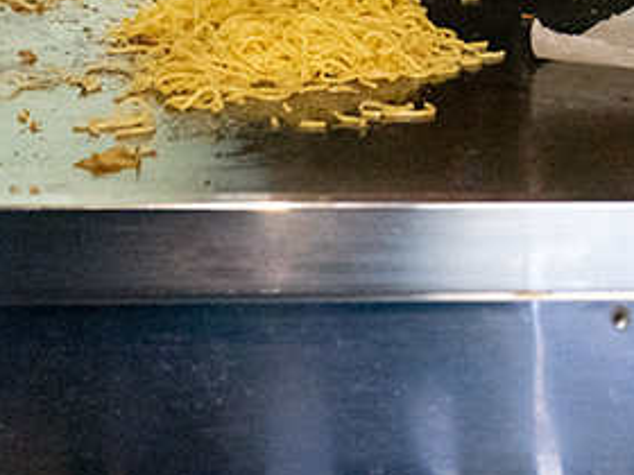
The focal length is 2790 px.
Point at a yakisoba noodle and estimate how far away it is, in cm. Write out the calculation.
Pixel: (288, 37)
Opposite edges: (116, 46), (501, 55)
Size in pixels = √((501 - 116)² + (55 - 46)²) = 385 px
Physical size ≈ 16.2 cm
Depth = focal length × physical size / size in pixels = 2790 × 16.2 / 385 = 117.4 cm
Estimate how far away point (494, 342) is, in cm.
99.8
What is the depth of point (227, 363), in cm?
99.3
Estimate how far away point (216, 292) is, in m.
0.991
